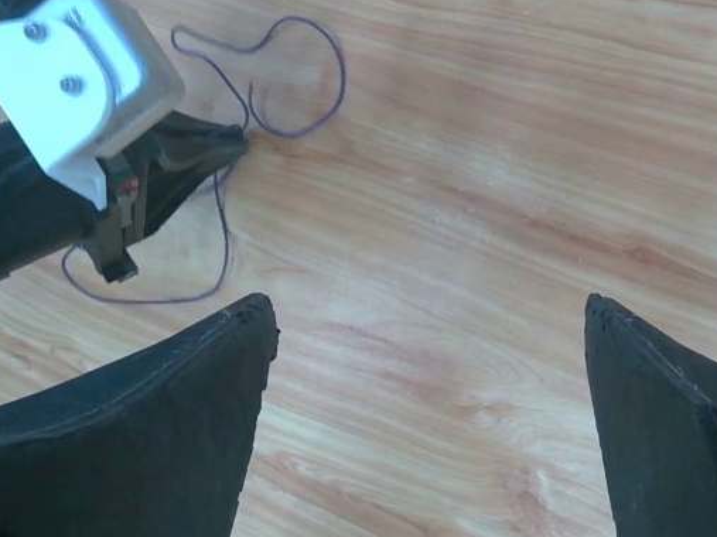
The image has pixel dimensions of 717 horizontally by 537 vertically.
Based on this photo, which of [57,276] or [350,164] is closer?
[350,164]

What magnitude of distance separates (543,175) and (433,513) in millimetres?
195

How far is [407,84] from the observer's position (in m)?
0.325

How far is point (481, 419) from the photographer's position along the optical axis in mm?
325

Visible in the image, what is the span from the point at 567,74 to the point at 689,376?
242 mm

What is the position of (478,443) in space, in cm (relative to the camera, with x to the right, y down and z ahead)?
(6.6, 9.4, 32.7)

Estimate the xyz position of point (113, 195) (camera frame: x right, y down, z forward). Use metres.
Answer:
(-0.090, -0.028, 0.240)

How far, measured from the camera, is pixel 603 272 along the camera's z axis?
11.53 inches

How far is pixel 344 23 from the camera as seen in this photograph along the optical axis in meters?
0.337

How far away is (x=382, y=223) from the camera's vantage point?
33.8cm

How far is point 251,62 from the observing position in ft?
1.189

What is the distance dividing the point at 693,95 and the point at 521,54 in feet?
0.287

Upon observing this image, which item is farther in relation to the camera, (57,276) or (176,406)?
(57,276)

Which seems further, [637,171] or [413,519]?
[413,519]

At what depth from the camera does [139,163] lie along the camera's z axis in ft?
0.802

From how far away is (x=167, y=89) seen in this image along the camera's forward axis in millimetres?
206

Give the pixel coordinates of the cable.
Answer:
(338, 81)

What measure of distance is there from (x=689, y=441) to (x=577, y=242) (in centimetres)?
23.4
